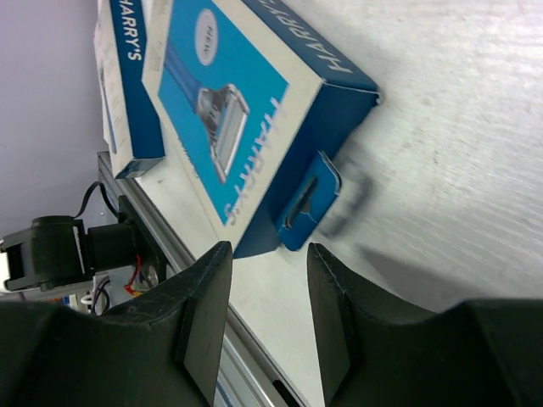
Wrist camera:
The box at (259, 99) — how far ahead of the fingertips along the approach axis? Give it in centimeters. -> The axial distance from the jaws to the box at (259, 99) is 4.9 cm.
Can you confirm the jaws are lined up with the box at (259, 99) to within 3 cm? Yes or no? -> no
